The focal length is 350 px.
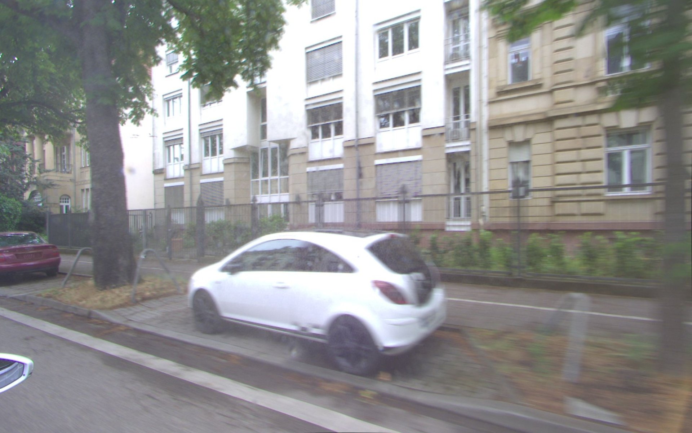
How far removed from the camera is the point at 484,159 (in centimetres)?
1323

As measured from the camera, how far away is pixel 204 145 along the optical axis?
71.9ft

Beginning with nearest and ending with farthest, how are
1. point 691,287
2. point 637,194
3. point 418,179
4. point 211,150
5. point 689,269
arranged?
point 689,269
point 691,287
point 637,194
point 418,179
point 211,150

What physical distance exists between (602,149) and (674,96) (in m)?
9.92

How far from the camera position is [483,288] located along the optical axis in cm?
728

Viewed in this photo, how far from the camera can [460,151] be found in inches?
539

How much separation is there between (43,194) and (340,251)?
36.7m

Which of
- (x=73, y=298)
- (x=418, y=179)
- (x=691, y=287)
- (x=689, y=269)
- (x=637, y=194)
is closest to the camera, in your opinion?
(x=689, y=269)

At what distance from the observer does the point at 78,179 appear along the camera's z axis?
30454 mm

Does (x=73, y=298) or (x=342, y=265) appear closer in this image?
(x=342, y=265)

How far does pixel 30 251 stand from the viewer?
1007 centimetres

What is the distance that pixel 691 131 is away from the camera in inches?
114

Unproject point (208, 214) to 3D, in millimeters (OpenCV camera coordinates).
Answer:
(-4912, -296, 12567)

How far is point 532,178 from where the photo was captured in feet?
41.3

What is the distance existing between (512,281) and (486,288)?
1.87ft

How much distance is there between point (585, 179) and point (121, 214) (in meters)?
13.1

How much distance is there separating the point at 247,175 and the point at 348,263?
17.6 m

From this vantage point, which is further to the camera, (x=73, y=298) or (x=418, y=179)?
(x=418, y=179)

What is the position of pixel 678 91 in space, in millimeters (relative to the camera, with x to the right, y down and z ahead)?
(2767, -1055, 2952)

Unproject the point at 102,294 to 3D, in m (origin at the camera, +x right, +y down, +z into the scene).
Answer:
(-4.71, 1.34, 6.83)

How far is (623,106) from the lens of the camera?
372 cm

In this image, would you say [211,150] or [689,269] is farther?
[211,150]

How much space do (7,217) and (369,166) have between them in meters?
24.2
